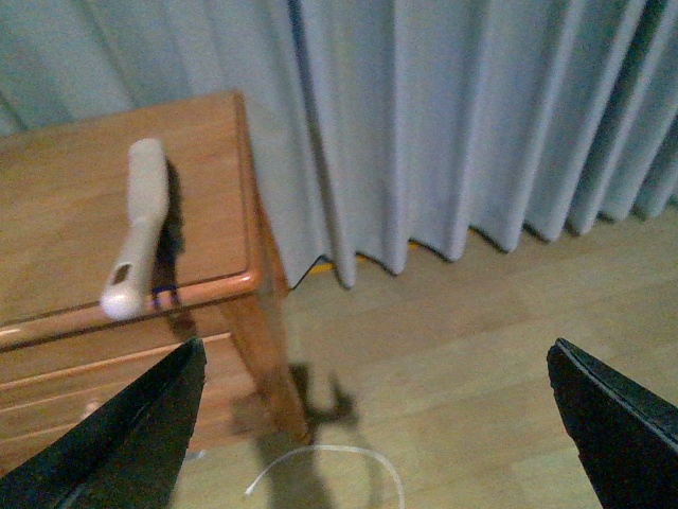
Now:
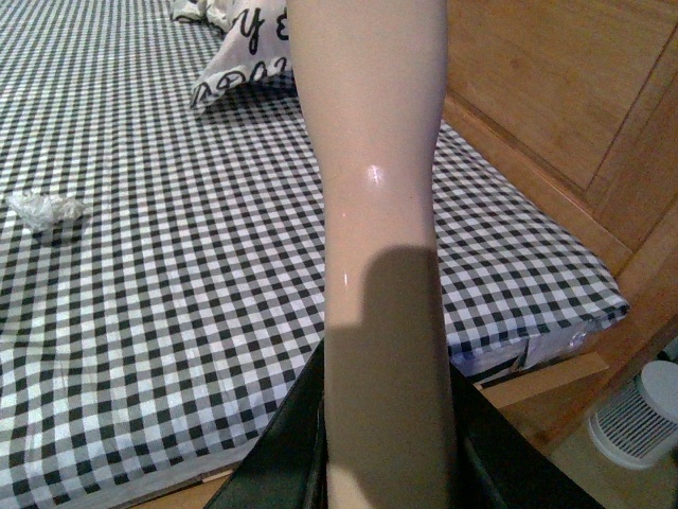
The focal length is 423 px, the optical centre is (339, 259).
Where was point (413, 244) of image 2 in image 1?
moved
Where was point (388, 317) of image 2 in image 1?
moved
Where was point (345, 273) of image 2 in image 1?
moved
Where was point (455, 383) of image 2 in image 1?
on the gripper
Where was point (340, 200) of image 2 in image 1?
moved
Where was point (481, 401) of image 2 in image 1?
on the gripper
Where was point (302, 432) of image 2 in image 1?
on the gripper
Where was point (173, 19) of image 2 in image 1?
out of view
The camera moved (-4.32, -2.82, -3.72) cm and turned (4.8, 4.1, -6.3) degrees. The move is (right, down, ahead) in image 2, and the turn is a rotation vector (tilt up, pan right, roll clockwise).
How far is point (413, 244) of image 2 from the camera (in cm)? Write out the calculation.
Same point in image 1: it moved, so can't triangulate
Estimated depth ≈ 8.0 cm
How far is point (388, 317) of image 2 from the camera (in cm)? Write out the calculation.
Same point in image 1: it moved, so can't triangulate
Estimated depth ≈ 7.4 cm
